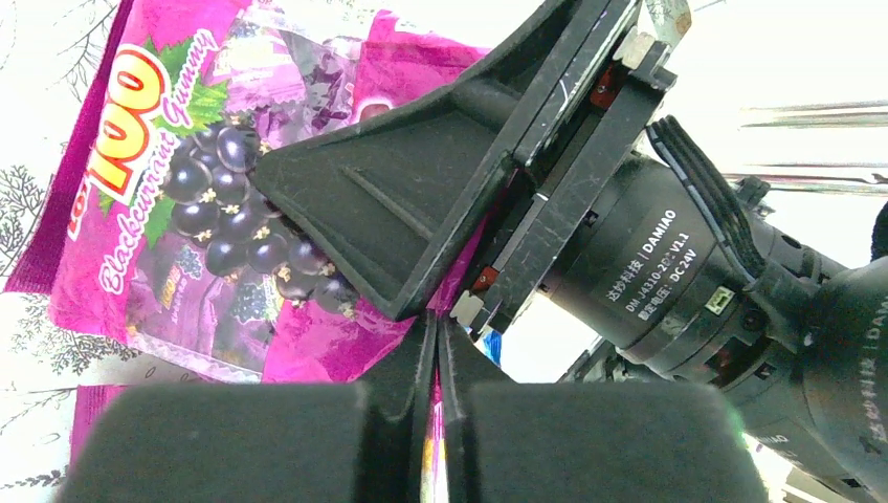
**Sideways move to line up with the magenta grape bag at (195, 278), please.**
88 millimetres to the left

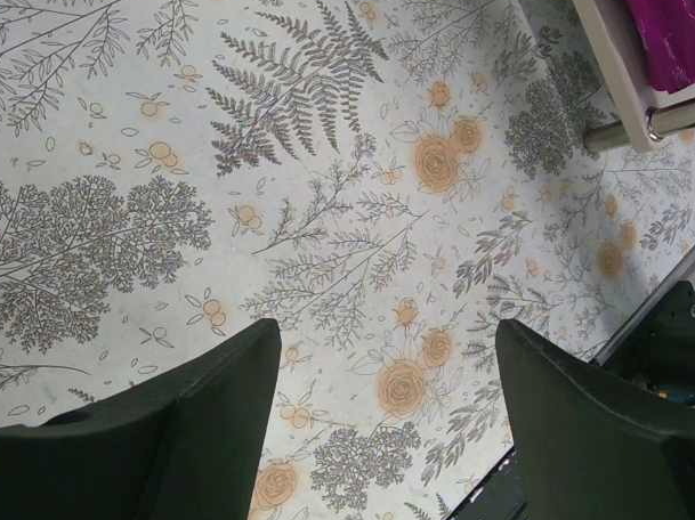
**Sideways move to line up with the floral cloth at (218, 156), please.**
107 millimetres to the left

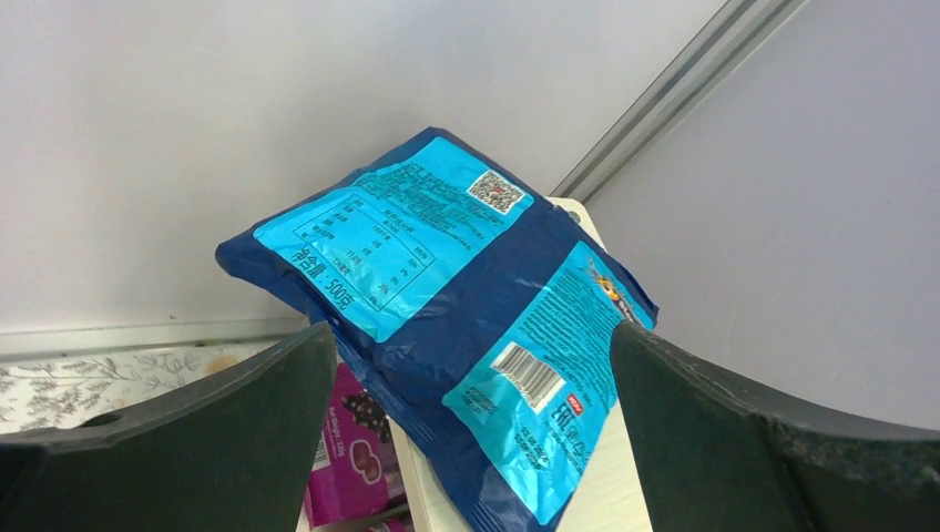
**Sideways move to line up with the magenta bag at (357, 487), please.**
98 millimetres to the left

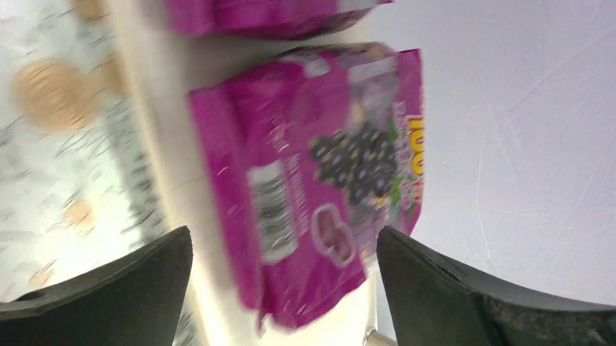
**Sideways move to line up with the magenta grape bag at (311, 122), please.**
13 millimetres to the right

